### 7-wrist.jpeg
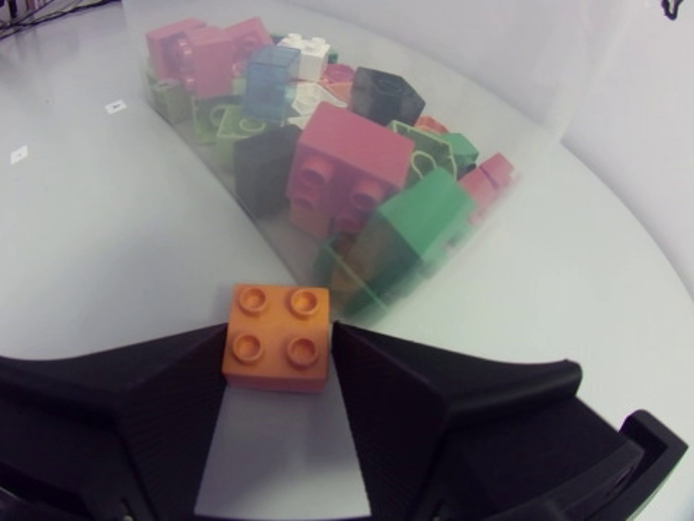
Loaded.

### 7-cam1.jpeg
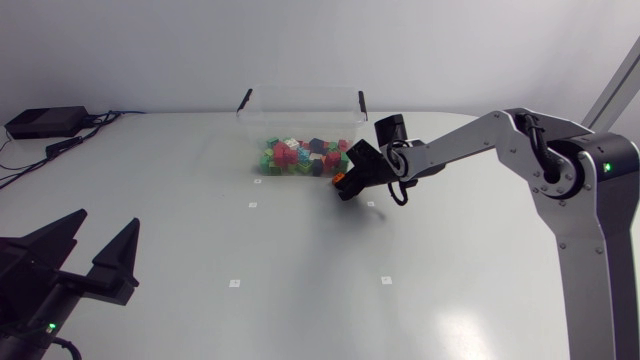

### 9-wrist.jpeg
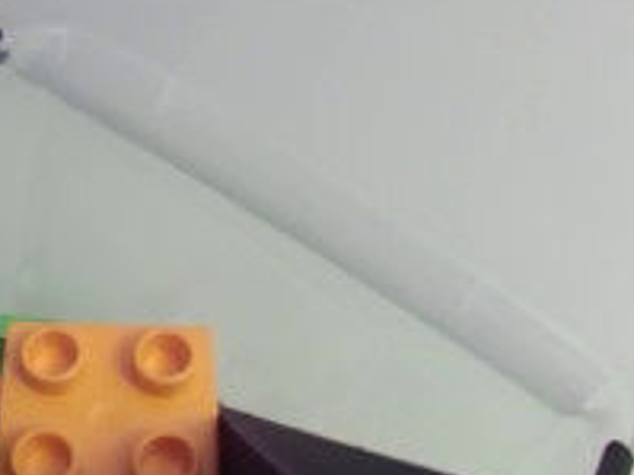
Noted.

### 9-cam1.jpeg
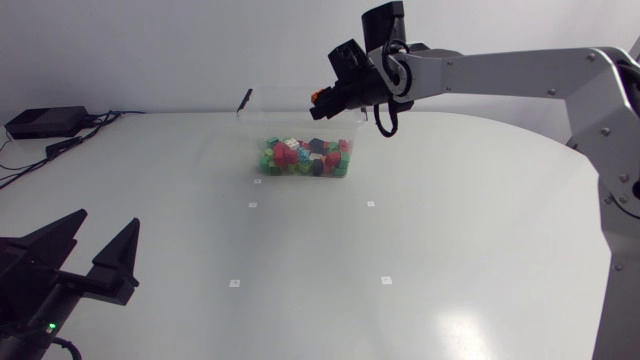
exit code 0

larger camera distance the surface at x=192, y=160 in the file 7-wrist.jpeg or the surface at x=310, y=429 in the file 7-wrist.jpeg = the surface at x=192, y=160 in the file 7-wrist.jpeg
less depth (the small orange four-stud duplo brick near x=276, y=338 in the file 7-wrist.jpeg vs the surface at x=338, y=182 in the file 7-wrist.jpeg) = the surface at x=338, y=182 in the file 7-wrist.jpeg
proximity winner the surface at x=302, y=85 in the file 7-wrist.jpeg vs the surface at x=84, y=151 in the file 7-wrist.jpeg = the surface at x=302, y=85 in the file 7-wrist.jpeg
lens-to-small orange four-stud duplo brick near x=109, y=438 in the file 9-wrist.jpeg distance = 9.1 centimeters
